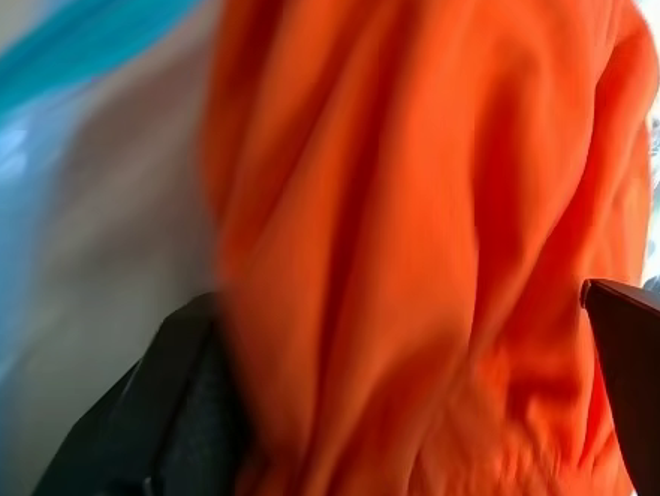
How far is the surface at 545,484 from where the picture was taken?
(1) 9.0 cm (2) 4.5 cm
(1) 9.0 cm
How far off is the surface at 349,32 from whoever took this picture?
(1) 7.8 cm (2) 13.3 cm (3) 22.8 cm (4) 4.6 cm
(1) 7.8 cm
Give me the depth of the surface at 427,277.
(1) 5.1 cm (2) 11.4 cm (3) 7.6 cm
(3) 7.6 cm
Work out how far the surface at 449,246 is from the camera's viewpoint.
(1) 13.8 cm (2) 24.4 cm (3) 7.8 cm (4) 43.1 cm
(3) 7.8 cm
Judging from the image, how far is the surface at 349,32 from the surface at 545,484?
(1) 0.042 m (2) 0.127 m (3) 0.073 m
(3) 0.073 m
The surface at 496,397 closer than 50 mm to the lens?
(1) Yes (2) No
(2) No
